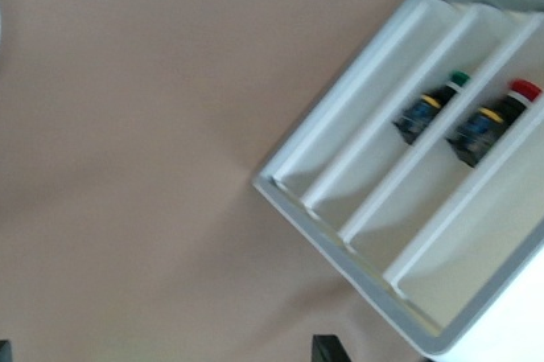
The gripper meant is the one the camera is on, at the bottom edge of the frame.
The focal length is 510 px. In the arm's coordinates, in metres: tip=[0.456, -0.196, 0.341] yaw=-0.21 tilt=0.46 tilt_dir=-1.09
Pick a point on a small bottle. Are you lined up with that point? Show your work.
Small bottle: pixel (489, 118)
Going straight down, the gripper lands at: (68, 71)
Error right in the image ≈ 0.317 m
Error up in the image ≈ -0.025 m
Image right, in the arm's axes = (cos(yaw), sin(yaw)) = (cos(-0.21), sin(-0.21)) = (0.978, -0.208)
Image up, in the arm's axes = (-sin(yaw), cos(yaw)) = (0.208, 0.978)
Move = error right × image right + error up × image up = 0.317 × (0.978, -0.208) + (-0.025) × (0.208, 0.978) = (0.305, -0.090) m
Target = tip + move = (0.456, -0.196) + (0.305, -0.090) = (0.761, -0.286) m
Distance to move = √(0.305² + (-0.090)²) = 0.318 m
Lined up (within 0.02 m)? 0.318 ≥ 0.02, so no
